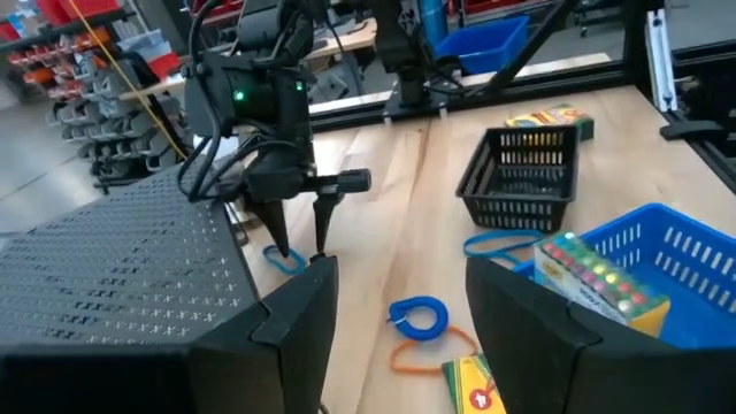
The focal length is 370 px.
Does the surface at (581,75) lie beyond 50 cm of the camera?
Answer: Yes.
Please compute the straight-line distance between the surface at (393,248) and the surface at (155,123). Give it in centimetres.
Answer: 288.4
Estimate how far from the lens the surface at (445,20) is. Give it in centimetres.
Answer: 365.5
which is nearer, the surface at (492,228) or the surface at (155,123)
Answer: surface at (492,228)
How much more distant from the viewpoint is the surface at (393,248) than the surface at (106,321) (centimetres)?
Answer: 19.5
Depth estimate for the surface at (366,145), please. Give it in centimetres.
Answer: 67.6
